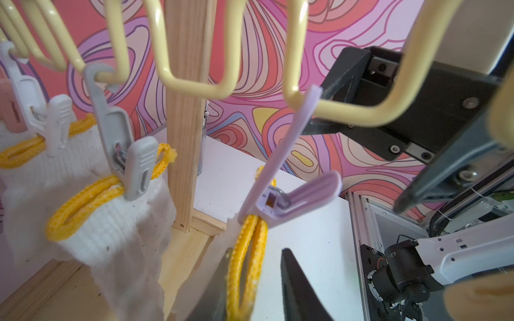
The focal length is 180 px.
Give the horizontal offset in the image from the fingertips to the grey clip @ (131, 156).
75 millimetres to the left.
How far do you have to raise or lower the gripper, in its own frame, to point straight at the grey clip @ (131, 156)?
41 millimetres up.
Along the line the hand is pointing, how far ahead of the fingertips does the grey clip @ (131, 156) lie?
32 millimetres.
